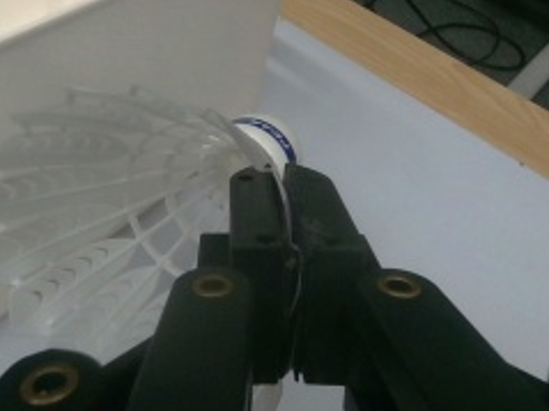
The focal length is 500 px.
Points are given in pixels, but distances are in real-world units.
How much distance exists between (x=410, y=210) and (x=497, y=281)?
58 millimetres

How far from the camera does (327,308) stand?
0.079 metres

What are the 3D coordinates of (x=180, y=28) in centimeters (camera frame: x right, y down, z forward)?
(-3.3, -6.1, 16.8)

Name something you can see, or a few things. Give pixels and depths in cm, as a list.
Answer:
- blue-banded cork (267, 141): 15.4 cm
- feathers (97, 216): 15.2 cm

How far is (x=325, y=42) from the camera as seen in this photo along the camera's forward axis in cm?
41.0

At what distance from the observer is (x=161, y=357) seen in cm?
5.8

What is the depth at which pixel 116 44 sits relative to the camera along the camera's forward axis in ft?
0.482

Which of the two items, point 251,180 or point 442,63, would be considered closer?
point 251,180

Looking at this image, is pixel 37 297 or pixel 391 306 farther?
pixel 37 297

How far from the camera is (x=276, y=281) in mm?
80

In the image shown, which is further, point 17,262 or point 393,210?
point 393,210

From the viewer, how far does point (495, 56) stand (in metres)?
1.518

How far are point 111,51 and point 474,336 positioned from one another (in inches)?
5.04

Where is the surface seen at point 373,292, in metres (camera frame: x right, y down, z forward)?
(0.013, 0.012, 0.072)

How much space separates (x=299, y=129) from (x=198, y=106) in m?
0.111

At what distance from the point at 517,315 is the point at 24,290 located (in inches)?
9.47

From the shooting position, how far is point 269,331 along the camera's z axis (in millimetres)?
80

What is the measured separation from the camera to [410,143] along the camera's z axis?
0.332 meters
